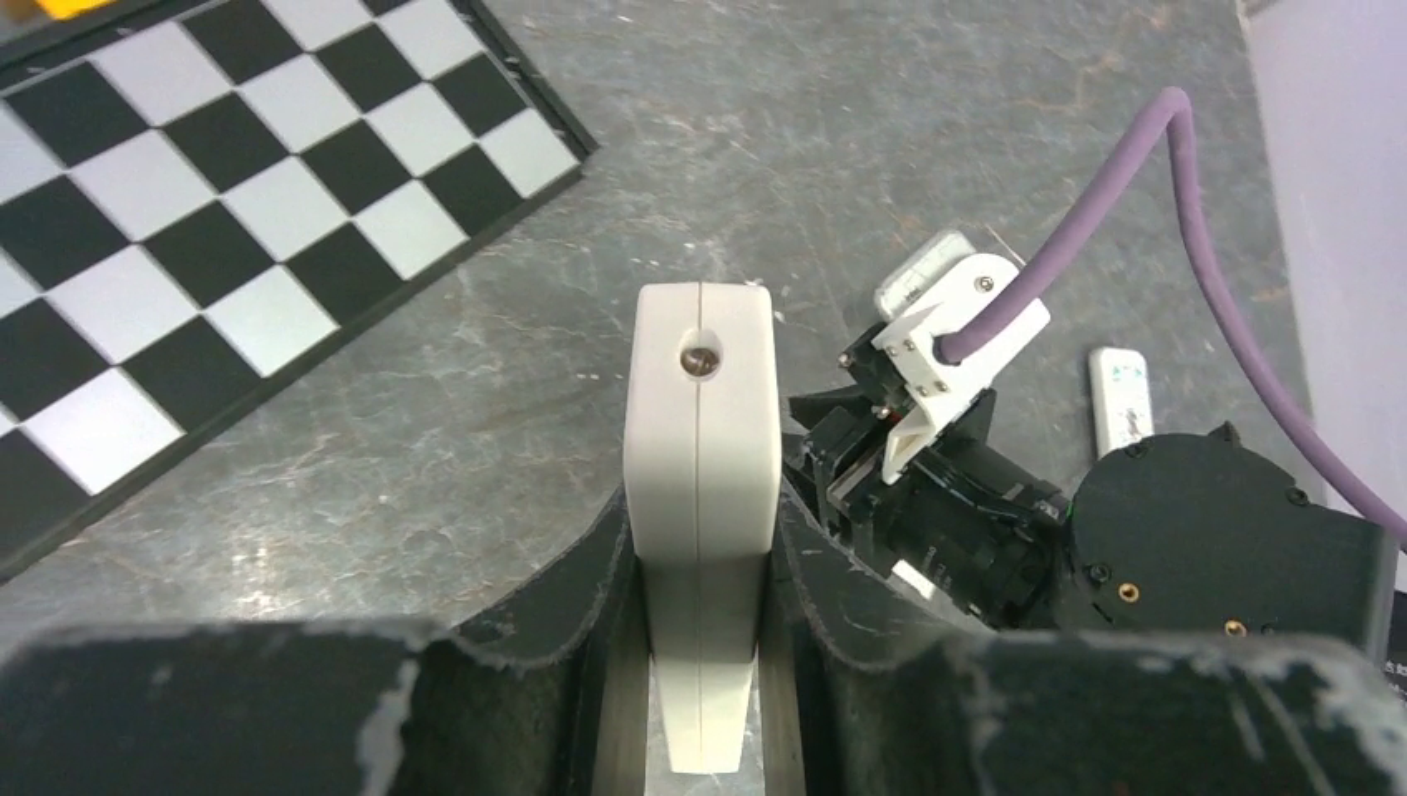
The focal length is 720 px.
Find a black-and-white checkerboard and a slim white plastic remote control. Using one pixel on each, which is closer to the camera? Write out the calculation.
Black-and-white checkerboard: pixel (266, 158), depth ≈ 30.7 cm
Slim white plastic remote control: pixel (1115, 364), depth ≈ 54.0 cm
Compare the depths: 30.7 < 54.0
Closer: black-and-white checkerboard
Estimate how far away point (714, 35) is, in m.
0.457
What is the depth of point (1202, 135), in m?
0.671
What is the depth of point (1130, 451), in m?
0.186
